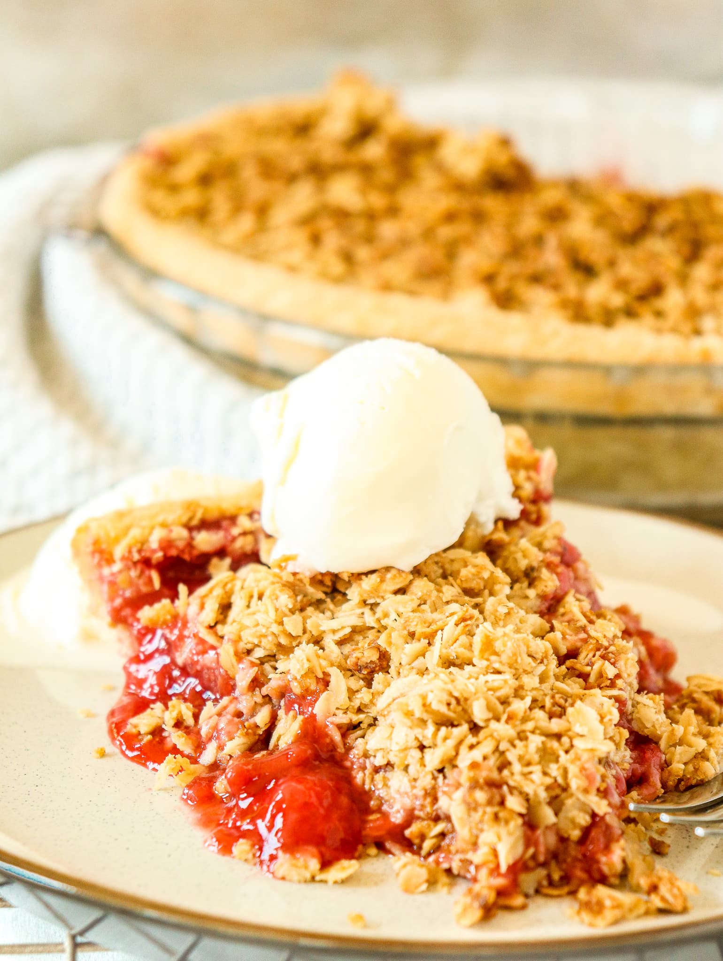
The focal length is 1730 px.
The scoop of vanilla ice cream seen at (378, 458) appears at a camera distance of 0.351 m.
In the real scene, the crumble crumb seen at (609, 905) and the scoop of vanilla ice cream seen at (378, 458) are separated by 0.104 m, point to point.
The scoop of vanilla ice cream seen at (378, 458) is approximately 0.050 m in width.
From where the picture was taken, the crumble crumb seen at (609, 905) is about 0.291 m away.
